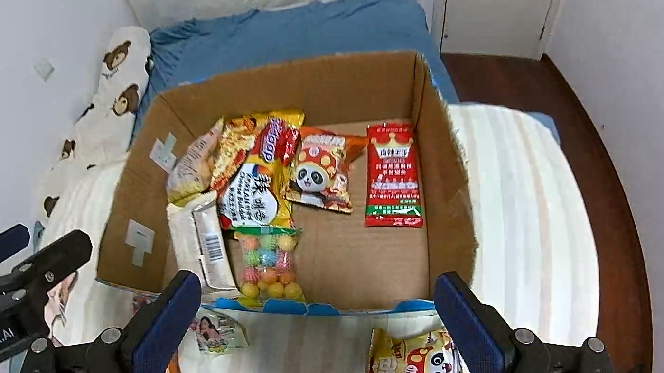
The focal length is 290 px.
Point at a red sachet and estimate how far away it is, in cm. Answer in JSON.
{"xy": [393, 174], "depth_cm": 32.0}
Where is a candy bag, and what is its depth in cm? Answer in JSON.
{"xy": [266, 264], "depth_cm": 28.8}
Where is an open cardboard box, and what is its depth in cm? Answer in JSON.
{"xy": [441, 172], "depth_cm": 25.4}
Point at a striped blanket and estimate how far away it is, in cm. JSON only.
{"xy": [522, 200], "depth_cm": 27.9}
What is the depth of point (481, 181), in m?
0.302
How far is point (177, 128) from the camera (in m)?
0.378
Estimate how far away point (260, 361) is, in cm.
26.6
